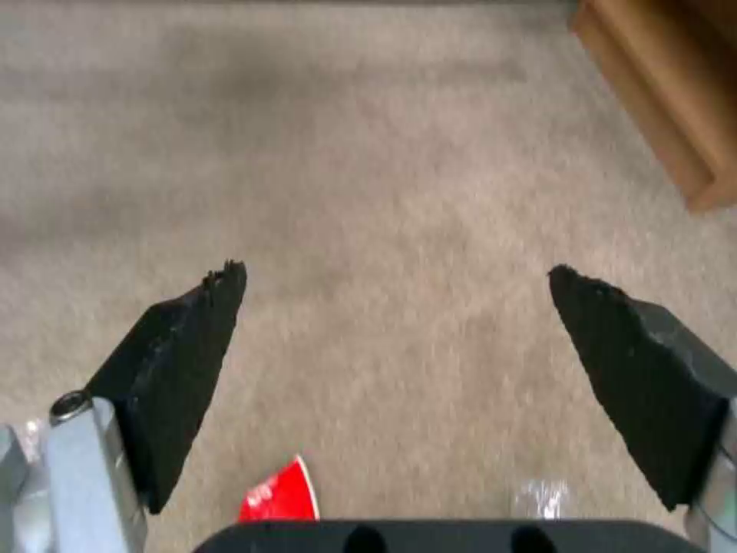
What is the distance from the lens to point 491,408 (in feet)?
1.432

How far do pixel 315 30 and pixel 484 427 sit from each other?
1.754 feet

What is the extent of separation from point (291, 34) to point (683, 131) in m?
0.693

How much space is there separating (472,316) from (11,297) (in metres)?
0.503

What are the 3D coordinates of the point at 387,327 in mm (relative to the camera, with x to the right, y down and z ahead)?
(22, 45, 447)

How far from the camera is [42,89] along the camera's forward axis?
1.530 ft

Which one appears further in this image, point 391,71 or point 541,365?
point 391,71

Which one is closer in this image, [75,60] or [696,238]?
[75,60]

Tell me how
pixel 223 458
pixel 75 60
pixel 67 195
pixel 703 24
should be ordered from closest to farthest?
pixel 223 458
pixel 67 195
pixel 75 60
pixel 703 24

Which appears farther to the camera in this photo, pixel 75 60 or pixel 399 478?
pixel 75 60

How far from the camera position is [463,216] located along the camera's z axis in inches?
21.28

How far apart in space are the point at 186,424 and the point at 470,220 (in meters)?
0.501

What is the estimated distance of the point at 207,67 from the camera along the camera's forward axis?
542mm

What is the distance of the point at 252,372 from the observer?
392mm

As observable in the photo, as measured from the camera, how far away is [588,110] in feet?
2.342

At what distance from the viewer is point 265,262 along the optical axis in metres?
0.445

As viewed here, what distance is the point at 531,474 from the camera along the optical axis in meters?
0.415

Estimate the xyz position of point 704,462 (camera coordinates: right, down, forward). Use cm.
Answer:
(6.6, 2.7, 7.3)

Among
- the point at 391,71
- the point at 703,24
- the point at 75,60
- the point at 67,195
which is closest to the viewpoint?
the point at 67,195

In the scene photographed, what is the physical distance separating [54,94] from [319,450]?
0.472 metres

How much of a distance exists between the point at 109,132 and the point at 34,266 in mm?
153

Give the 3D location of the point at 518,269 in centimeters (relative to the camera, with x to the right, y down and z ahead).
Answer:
(21.2, -0.9, 52.6)

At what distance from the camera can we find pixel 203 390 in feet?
0.309
